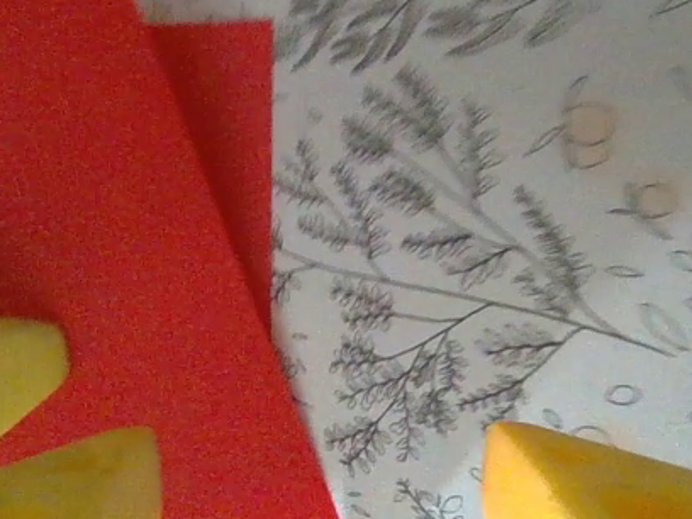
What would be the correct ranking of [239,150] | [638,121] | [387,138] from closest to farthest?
[638,121]
[387,138]
[239,150]

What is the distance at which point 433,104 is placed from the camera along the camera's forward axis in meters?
0.157

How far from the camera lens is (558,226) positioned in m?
0.147

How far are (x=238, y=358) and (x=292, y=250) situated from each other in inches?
1.29

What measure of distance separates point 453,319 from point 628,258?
42mm

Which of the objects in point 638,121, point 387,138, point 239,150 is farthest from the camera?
point 239,150

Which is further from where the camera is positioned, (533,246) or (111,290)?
(111,290)

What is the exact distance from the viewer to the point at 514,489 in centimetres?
8.3

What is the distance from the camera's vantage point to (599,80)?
0.452 feet

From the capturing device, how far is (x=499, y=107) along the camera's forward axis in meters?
0.149

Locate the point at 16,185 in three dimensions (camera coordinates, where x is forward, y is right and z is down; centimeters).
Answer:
(16.6, -8.5, -1.9)

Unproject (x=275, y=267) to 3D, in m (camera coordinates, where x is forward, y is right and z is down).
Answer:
(0.187, -0.020, 0.002)

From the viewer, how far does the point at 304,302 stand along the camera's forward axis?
184mm

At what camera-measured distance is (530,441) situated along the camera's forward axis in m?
0.085

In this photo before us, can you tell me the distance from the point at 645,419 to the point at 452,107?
3.12 inches

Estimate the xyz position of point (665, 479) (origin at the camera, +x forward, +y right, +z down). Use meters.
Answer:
(0.075, 0.035, 0.024)

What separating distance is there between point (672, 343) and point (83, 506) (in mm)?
117

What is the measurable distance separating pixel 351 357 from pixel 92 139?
8.9cm

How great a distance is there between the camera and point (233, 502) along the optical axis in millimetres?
182

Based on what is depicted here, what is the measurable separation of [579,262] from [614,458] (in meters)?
0.072

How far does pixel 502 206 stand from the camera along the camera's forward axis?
0.500ft

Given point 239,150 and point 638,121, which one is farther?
point 239,150
